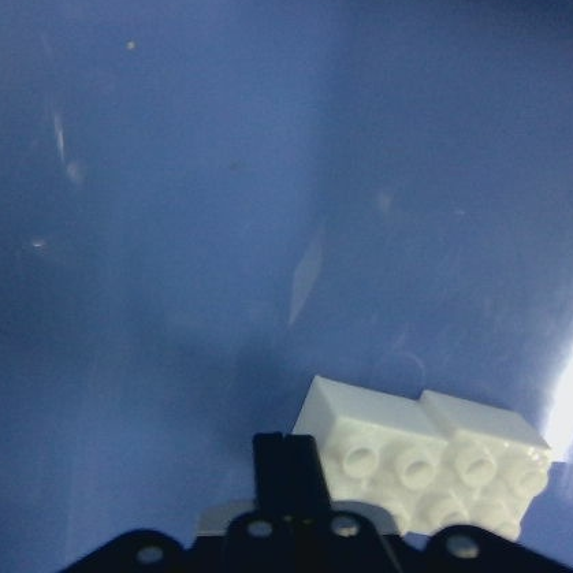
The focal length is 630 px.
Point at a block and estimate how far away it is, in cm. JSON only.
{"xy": [441, 460], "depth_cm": 15.8}
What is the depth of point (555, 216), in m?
0.166
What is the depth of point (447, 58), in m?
0.149
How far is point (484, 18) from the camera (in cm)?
14.7
